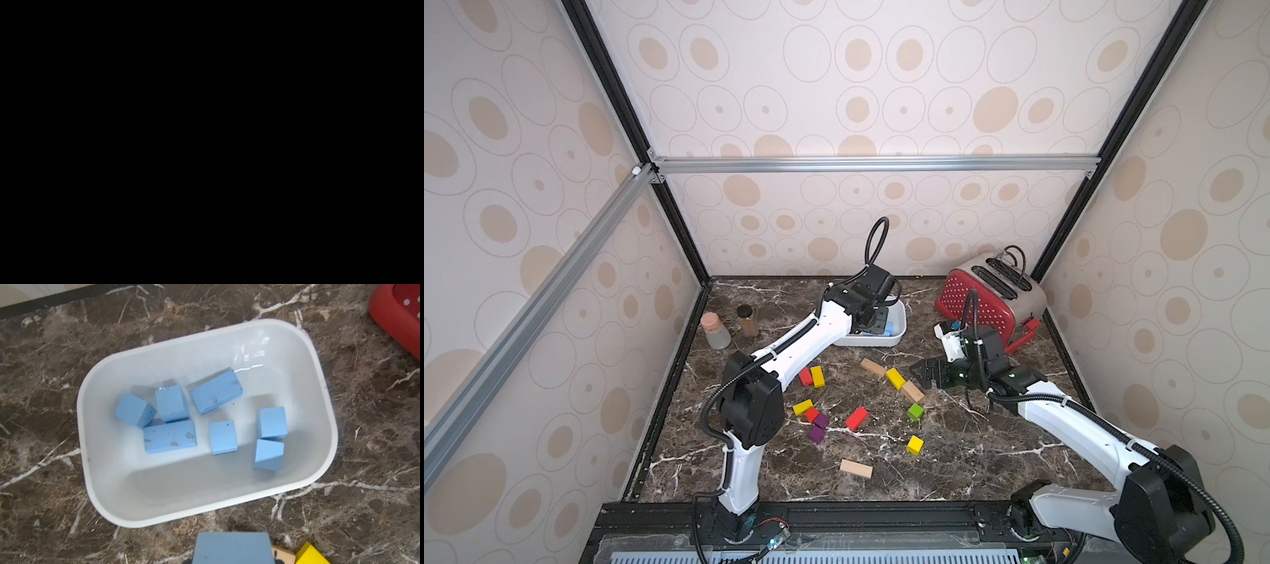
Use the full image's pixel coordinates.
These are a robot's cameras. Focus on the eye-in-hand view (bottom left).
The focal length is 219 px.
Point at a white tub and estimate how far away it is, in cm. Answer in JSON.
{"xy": [111, 490], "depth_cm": 22.1}
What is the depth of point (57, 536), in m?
0.262
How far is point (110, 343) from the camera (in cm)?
29.5
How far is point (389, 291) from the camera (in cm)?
25.7
